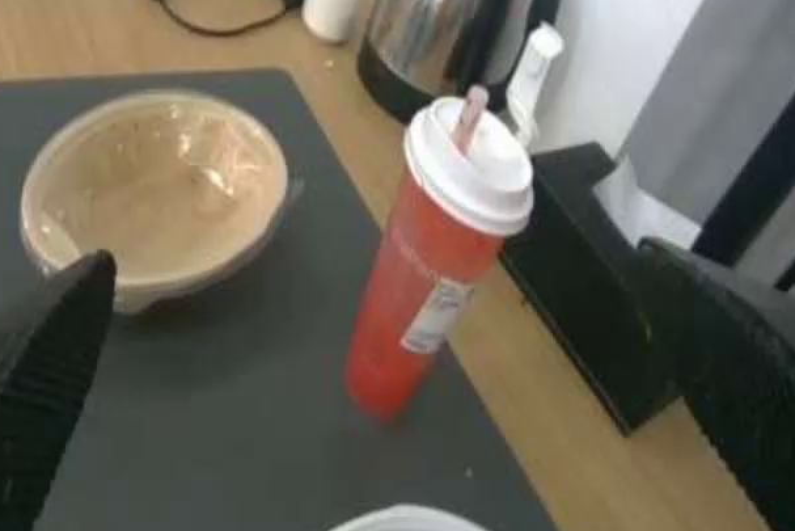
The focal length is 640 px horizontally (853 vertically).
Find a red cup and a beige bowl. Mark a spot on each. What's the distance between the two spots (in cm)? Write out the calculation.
Red cup: pixel (434, 262), depth ≈ 41.4 cm
Beige bowl: pixel (155, 190), depth ≈ 53.1 cm
Difference in the image plane ≈ 21.5 cm
Depth difference = 53.1 − 41.4 = 11.7 cm
Distance = √(difference in the image plane² + depth difference²) = √(21.5² + 11.7²) = 24.5 cm
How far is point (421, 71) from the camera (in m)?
0.758
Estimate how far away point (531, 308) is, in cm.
65.5
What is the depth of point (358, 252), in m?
0.617
